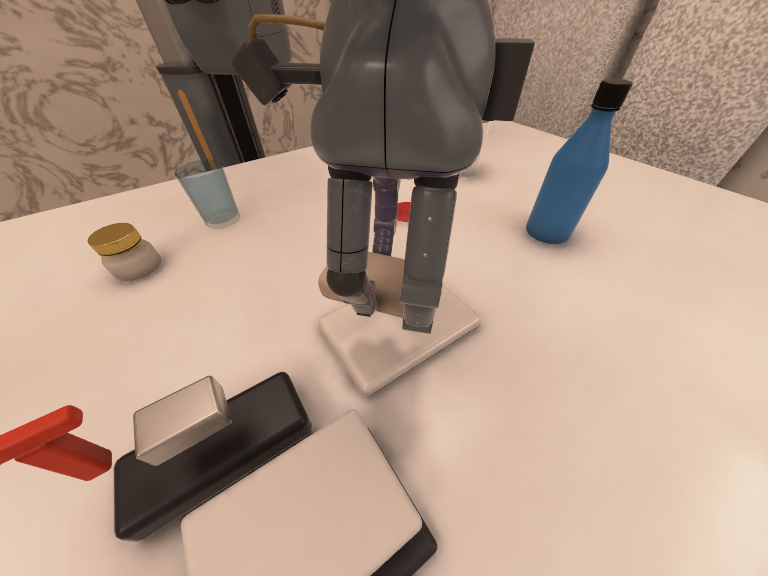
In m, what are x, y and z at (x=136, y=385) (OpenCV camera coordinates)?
(-0.251, 0.099, 0.294)

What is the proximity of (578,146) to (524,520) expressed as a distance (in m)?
0.396

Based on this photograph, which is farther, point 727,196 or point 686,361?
point 727,196

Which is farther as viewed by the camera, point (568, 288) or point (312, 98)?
point (312, 98)

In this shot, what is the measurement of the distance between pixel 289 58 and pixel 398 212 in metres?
0.722

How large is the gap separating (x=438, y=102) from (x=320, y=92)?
2425 mm

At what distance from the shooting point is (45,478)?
0.239 meters

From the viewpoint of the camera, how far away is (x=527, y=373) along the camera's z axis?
0.971 feet

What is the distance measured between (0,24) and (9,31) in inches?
1.04

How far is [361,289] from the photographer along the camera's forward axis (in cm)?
16.9

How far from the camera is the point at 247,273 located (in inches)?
16.04

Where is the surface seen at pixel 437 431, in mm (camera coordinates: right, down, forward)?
(48, 128, 259)

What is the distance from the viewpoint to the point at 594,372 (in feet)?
0.970

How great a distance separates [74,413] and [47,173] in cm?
229.6

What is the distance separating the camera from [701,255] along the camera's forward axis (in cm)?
41.8

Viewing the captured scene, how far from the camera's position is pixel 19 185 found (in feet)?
5.064

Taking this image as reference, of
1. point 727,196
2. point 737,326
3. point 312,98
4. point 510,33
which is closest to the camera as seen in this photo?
point 737,326

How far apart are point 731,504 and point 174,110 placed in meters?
2.430

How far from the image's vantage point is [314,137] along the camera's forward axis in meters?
0.134

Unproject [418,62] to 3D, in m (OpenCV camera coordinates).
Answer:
(0.012, -0.079, 0.101)

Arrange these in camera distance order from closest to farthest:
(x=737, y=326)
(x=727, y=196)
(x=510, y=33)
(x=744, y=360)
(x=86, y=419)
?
(x=86, y=419)
(x=744, y=360)
(x=737, y=326)
(x=727, y=196)
(x=510, y=33)

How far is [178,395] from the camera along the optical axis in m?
0.198

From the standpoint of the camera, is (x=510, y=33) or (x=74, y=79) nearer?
(x=510, y=33)
